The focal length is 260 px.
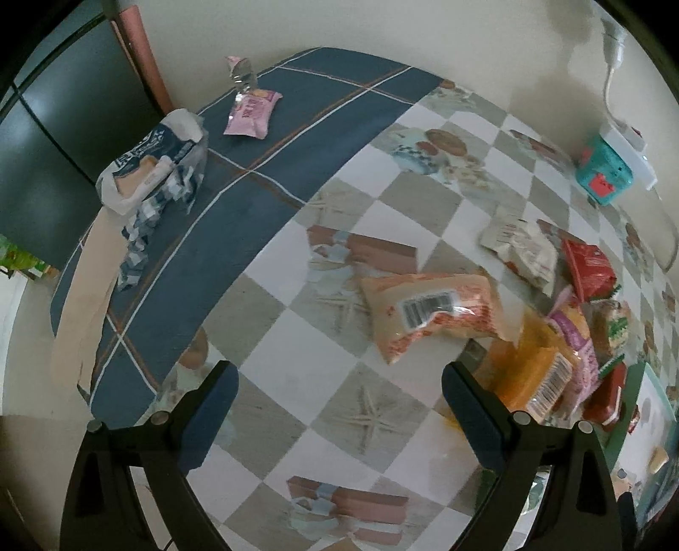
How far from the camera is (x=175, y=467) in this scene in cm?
4.7

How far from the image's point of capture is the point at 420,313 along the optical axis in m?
0.150

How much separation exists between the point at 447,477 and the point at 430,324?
0.124 metres

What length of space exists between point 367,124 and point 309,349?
0.826 feet

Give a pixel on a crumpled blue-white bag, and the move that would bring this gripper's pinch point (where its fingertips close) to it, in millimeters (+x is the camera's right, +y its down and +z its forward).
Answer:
(148, 163), offset (-216, -181, 82)

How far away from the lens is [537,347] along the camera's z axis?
0.451 ft

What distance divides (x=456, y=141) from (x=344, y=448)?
330 mm

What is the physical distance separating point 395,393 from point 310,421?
0.208 ft

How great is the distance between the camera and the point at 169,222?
22.1 cm

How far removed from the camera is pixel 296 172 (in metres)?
0.234

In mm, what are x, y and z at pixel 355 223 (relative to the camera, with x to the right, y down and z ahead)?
(15, -57, 214)

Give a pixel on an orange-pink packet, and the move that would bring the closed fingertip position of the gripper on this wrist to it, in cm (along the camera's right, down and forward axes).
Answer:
(429, 311), offset (5.5, -2.3, 1.9)

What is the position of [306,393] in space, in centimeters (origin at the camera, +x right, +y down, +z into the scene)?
(-2.2, 7.1, 17.3)

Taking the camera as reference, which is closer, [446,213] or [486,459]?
[486,459]

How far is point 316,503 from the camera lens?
145 mm

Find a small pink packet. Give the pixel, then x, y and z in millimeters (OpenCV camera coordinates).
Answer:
(252, 112), at (-96, -200, 230)

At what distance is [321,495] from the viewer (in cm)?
14.7

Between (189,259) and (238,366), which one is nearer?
(238,366)

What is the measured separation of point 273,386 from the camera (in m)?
0.174

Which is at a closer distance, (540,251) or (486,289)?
(486,289)
